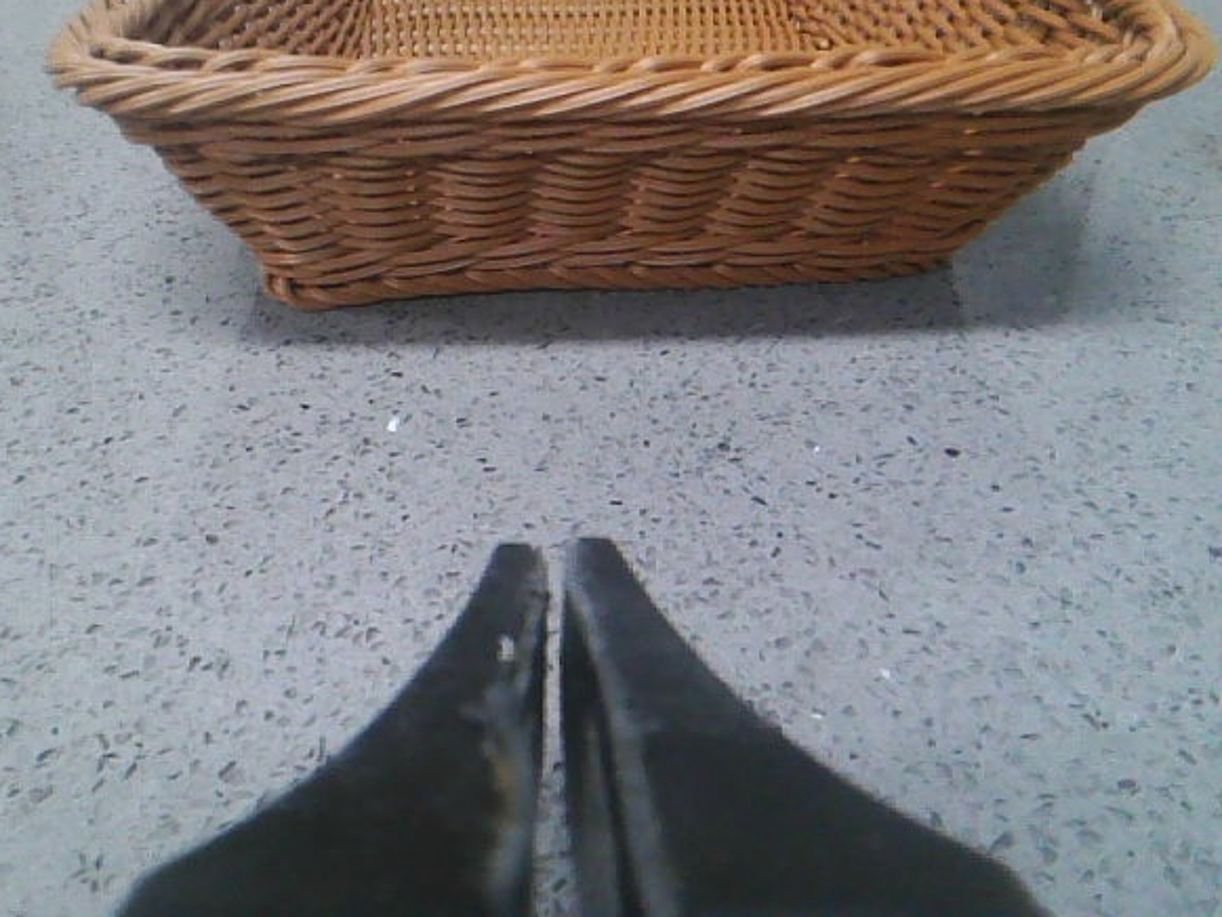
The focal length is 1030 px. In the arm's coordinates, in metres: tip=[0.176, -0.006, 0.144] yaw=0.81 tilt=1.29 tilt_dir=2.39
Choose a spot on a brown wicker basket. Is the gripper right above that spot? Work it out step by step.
Brown wicker basket: pixel (613, 160)
Where the gripper would land: (537, 854)
Error right in the picture ≈ 0.013 m
Error up in the picture ≈ 0.126 m
Picture right, in the arm's axes = (cos(yaw), sin(yaw)) = (cos(0.81), sin(0.81)) = (0.689, 0.724)
Picture up, in the arm's axes = (-sin(yaw), cos(yaw)) = (-0.724, 0.689)
Move = error right · picture right + error up · picture up = 0.013 · (0.689, 0.724) + 0.126 · (-0.724, 0.689) = (-0.082, 0.096) m
Goal = tip + move = (0.176, -0.006) + (-0.082, 0.096) = (0.094, 0.090) m
Distance to move = √((-0.082)² + 0.096²) = 0.126 m
Lined up (within 0.02 m)? 0.126 ≥ 0.02, so no
